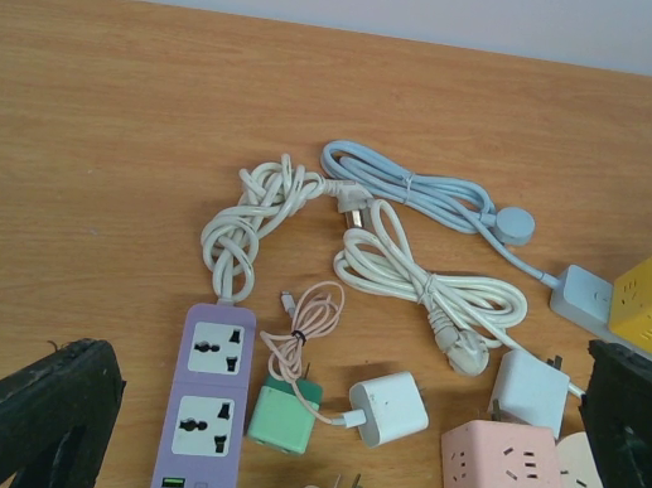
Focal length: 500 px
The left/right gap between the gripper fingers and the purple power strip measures 3.6 inches left.
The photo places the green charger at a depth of 12.6 inches.
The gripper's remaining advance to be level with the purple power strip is 5.4 inches.
